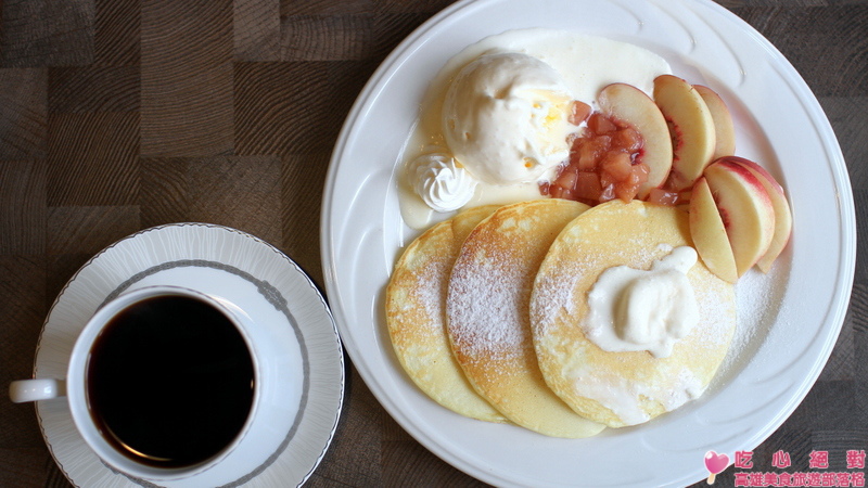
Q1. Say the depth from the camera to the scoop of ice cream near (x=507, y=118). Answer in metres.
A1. approx. 0.369 metres

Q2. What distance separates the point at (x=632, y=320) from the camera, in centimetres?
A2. approx. 36.5 centimetres

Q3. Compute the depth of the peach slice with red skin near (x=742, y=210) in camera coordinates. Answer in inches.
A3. approx. 14.8 inches

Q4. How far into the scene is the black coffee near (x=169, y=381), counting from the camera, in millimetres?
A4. approx. 322 millimetres

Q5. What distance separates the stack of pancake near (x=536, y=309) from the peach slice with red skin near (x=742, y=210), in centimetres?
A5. approx. 11.4 centimetres

